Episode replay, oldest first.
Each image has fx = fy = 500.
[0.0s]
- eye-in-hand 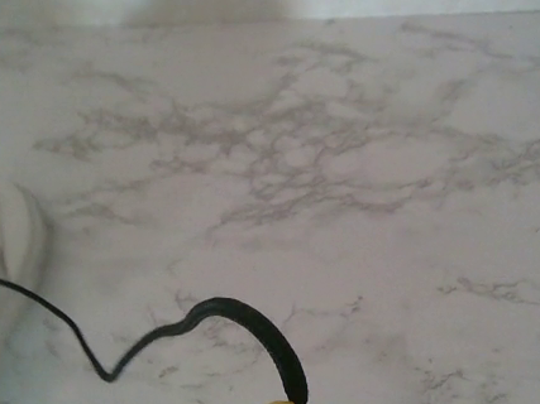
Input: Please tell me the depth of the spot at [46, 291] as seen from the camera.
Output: Approximately 400 mm.
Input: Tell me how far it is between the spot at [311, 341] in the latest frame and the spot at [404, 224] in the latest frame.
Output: Approximately 134 mm.
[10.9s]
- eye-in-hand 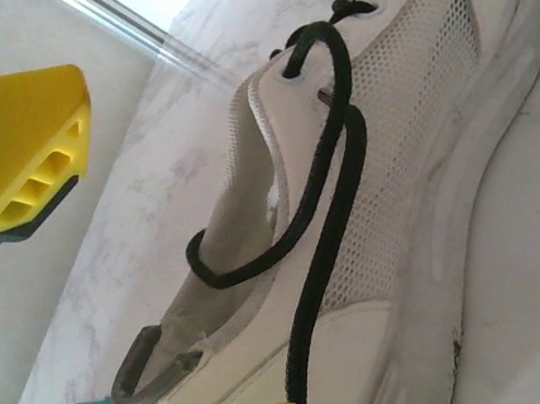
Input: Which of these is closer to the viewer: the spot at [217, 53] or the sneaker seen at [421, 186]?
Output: The sneaker seen at [421, 186].
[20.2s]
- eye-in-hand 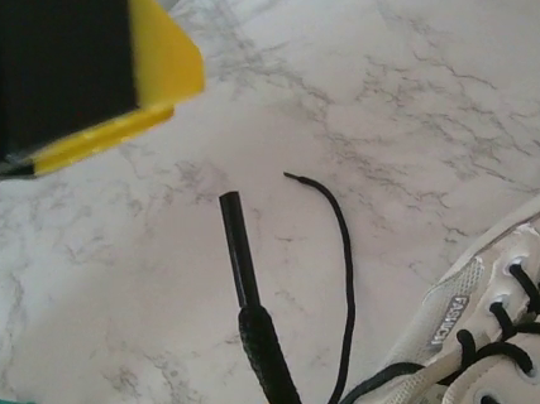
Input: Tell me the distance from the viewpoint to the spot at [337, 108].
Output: Approximately 384 mm.
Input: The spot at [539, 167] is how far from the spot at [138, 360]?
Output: Approximately 265 mm.
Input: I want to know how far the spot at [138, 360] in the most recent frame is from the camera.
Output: Approximately 316 mm.
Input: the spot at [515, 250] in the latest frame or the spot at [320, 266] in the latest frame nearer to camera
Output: The spot at [515, 250] in the latest frame.
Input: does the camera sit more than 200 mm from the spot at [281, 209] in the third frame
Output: Yes.
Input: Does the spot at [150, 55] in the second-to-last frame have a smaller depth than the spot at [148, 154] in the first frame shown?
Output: No.
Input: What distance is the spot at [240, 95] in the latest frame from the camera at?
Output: Approximately 469 mm.
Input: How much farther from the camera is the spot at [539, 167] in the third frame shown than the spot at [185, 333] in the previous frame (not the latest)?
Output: 117 mm.
